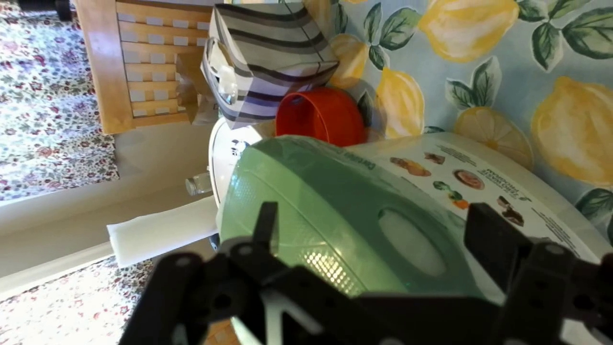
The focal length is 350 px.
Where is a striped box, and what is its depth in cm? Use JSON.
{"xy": [278, 52], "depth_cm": 40.5}
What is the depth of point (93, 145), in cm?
173.3
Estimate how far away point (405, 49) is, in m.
0.373
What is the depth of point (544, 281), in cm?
9.2
